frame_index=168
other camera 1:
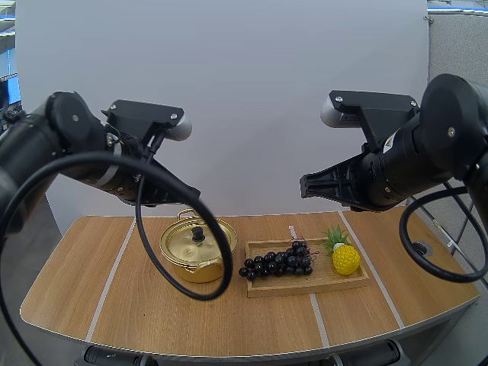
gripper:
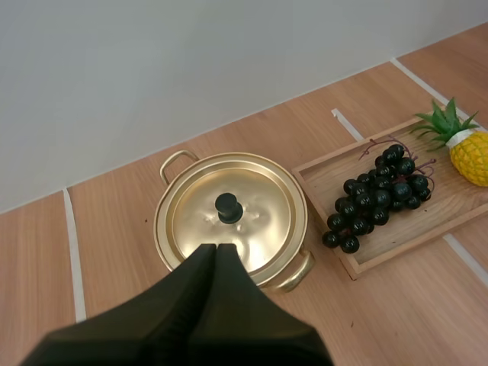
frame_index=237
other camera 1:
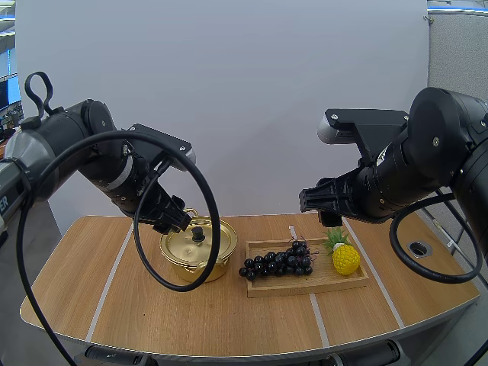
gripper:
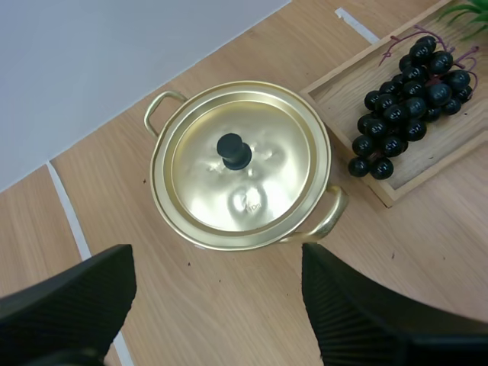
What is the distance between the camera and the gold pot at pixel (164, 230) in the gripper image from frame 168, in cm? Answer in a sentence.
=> Seen from the camera, the gold pot at pixel (164, 230) in the gripper image from frame 168 lies at a depth of 32.9 cm.
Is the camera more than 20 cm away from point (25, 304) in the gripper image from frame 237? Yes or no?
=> no
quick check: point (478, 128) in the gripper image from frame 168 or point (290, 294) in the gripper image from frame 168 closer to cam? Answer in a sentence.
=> For point (478, 128) in the gripper image from frame 168 versus point (290, 294) in the gripper image from frame 168, closer to the camera is point (290, 294) in the gripper image from frame 168.
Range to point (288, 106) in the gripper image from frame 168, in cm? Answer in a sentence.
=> The range from the camera to point (288, 106) in the gripper image from frame 168 is 51.6 cm.
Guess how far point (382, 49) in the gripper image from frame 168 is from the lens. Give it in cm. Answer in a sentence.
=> Looking through the camera, point (382, 49) in the gripper image from frame 168 is about 52.2 cm away.
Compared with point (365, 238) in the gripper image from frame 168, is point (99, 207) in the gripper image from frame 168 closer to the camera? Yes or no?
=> no
